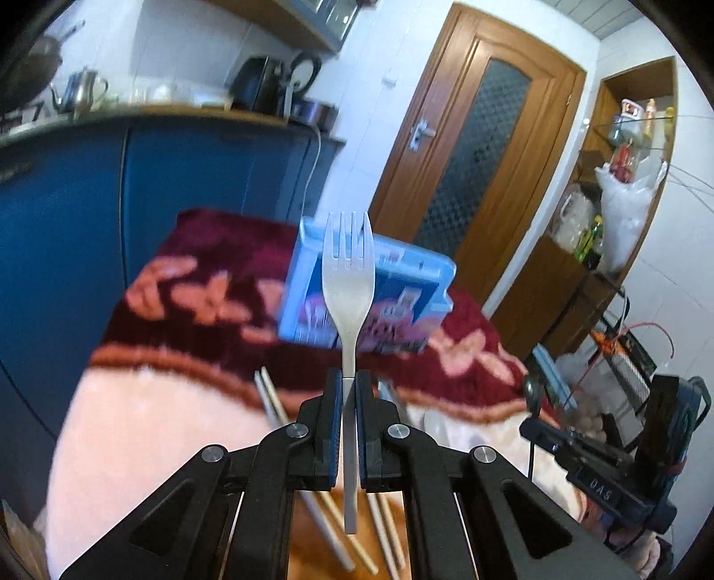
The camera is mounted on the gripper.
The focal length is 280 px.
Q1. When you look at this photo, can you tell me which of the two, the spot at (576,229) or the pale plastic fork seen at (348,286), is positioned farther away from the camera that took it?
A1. The spot at (576,229).

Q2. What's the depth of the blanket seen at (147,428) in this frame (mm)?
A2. 149 millimetres.

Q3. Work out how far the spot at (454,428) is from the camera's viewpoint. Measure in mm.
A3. 253 millimetres.

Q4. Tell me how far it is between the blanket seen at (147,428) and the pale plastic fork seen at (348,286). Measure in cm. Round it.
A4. 18 centimetres.

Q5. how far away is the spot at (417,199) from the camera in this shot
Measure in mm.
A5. 1394 millimetres.

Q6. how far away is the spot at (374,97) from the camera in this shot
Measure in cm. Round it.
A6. 119 centimetres.

